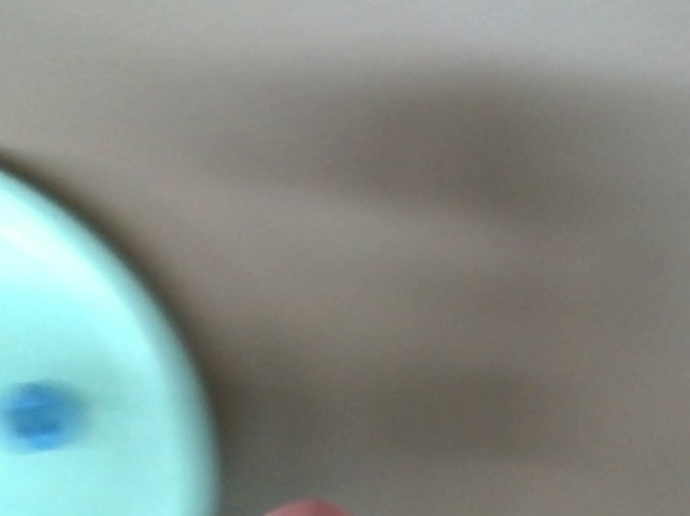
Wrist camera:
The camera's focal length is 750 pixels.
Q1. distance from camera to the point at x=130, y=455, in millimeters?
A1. The depth is 251 mm.

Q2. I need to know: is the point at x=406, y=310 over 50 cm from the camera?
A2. No

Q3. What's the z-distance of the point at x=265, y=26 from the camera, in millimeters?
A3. 209 mm from the camera.

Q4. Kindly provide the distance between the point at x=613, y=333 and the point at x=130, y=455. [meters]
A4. Straight line: 0.162 m.

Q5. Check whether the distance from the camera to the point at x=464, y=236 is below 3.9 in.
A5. No

